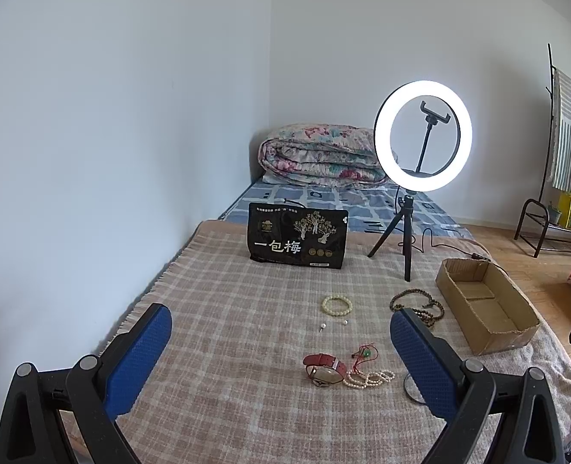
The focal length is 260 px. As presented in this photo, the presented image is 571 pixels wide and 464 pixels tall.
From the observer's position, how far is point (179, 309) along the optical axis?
469 millimetres

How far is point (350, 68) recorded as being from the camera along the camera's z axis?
1.508 meters

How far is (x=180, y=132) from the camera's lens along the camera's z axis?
0.617m

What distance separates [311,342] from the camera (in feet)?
1.378

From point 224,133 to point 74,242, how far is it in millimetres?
739

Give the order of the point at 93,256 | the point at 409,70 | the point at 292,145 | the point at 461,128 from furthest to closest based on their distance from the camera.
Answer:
1. the point at 409,70
2. the point at 292,145
3. the point at 461,128
4. the point at 93,256

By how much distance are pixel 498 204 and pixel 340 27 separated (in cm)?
189.3

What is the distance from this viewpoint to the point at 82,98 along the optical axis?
279mm

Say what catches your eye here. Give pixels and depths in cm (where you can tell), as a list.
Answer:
- pearl strand (370, 379)
- brown bead necklace (417, 305)
- plaid blanket (235, 348): 40.0 cm
- cream bead bracelet (336, 305)
- red-strap watch (323, 368): 32.5 cm
- folded quilt (320, 155): 133.9 cm

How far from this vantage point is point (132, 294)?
0.478 meters

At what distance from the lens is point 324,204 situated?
1128 mm

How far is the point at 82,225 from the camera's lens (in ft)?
1.086

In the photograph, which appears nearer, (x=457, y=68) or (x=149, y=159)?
(x=149, y=159)

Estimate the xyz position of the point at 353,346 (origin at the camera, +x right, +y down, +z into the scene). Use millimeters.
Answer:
(116, 193, 408)

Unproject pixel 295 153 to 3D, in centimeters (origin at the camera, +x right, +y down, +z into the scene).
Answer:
(5.4, -40.5, 133.5)

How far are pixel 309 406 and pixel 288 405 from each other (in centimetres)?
2.9

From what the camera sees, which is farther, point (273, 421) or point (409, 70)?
point (409, 70)

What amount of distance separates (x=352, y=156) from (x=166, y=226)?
1.029 metres
